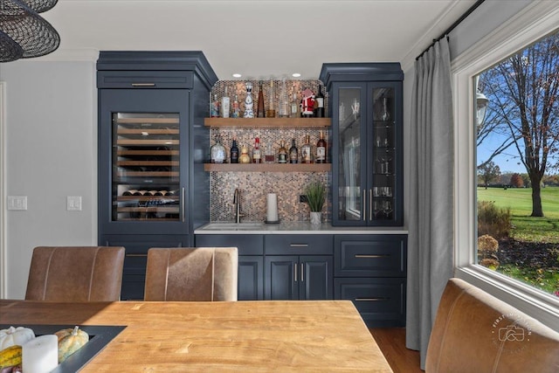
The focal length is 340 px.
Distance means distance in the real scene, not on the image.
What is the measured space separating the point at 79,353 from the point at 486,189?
7.66 ft

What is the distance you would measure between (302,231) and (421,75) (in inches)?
61.7

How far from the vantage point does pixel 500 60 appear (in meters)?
2.02

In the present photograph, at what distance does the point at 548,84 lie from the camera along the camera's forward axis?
5.57 ft

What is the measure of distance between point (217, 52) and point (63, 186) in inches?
69.0

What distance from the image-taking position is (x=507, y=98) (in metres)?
2.00

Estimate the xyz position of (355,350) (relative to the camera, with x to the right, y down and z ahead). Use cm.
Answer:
(24, 51, 108)

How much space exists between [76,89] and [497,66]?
3.19m

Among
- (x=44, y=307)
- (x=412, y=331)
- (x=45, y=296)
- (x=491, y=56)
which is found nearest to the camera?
(x=44, y=307)

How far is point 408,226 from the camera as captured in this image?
2.88 meters

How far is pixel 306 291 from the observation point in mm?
3006

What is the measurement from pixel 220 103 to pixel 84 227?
5.79 feet

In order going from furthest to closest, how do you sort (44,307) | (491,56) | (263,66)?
(263,66)
(491,56)
(44,307)

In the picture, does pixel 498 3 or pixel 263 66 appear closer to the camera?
pixel 498 3

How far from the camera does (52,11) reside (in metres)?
2.28

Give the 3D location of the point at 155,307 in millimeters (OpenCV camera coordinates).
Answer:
(-519, 506, 1442)

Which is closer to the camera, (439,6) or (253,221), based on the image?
(439,6)

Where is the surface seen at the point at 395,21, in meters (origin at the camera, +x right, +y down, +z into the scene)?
(0.80, -1.15, 2.39)

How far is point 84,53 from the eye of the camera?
2926 mm

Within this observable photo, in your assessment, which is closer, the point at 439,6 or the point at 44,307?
the point at 44,307

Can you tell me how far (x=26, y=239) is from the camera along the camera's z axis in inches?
117

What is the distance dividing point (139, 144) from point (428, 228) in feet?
8.11

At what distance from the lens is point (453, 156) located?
2.33 meters
